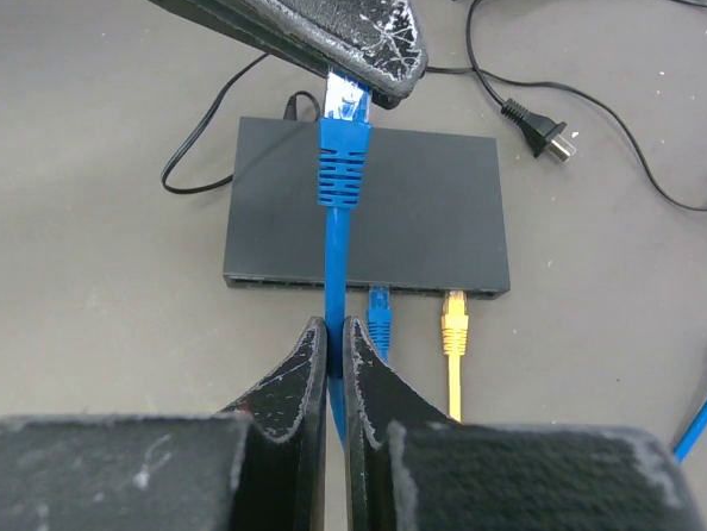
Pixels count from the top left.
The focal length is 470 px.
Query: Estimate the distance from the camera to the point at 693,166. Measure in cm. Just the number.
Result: 33.9
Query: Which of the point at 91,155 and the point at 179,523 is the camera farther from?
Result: point at 91,155
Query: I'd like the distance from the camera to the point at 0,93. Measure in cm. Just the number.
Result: 28.8
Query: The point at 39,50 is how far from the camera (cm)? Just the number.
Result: 30.2
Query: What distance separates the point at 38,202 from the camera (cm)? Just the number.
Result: 26.8
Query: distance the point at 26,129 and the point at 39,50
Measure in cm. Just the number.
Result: 6.1
